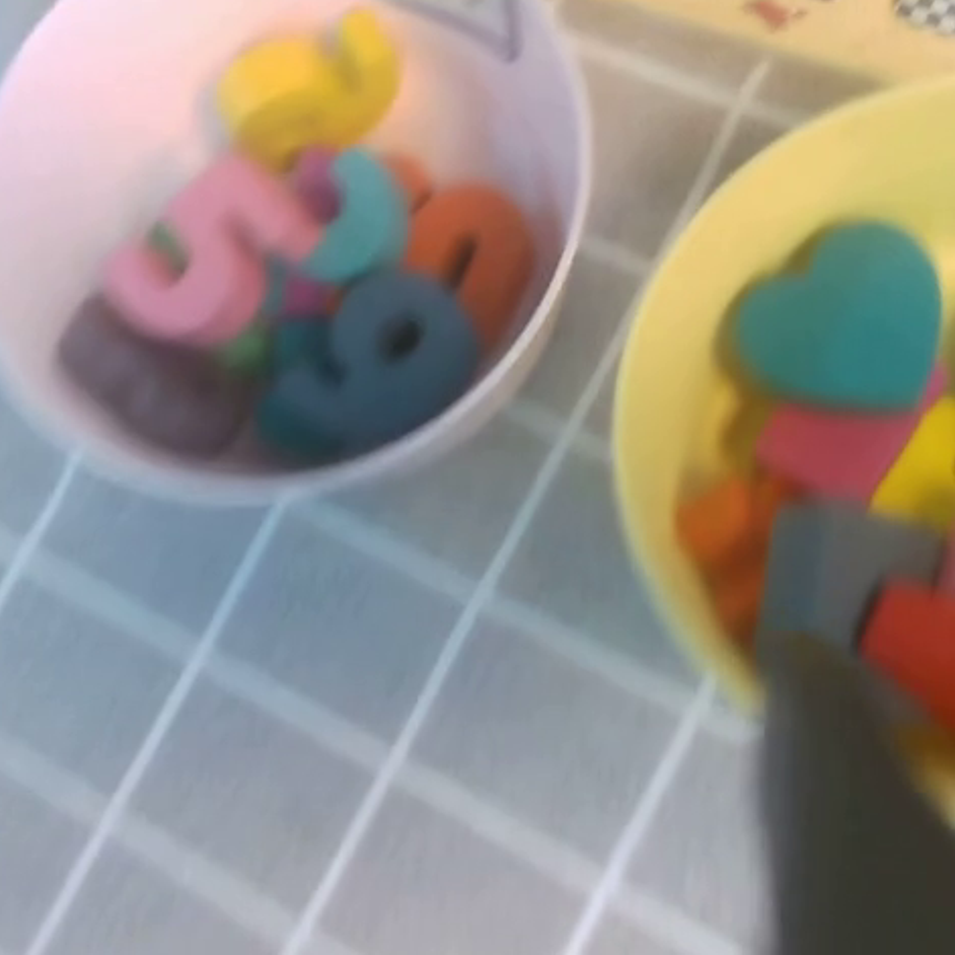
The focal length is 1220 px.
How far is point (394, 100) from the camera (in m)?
0.263
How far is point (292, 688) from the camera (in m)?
0.258
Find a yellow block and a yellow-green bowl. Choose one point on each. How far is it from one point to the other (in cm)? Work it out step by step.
Yellow block: at (290, 94), depth ≈ 24.9 cm
Yellow-green bowl: at (935, 159), depth ≈ 21.5 cm
Difference across the image ≈ 12.0 cm
Depth difference = 24.9 - 21.5 = 3.4 cm
Total distance = √(difference across the image² + depth difference²) = √(12.0² + 3.4²) = 12.5 cm
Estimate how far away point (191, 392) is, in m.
0.241
